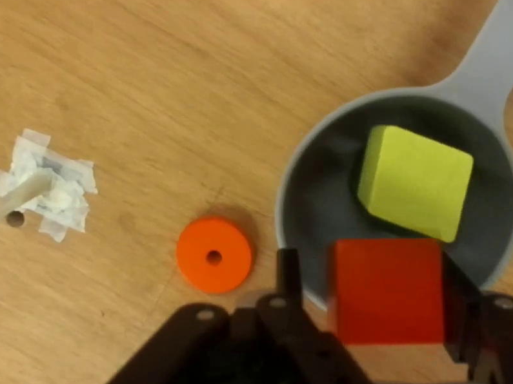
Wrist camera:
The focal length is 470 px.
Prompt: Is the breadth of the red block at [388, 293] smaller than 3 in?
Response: Yes.

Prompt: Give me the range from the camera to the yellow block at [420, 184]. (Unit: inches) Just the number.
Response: 6.2

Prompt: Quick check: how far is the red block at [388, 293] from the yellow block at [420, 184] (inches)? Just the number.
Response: 1.5

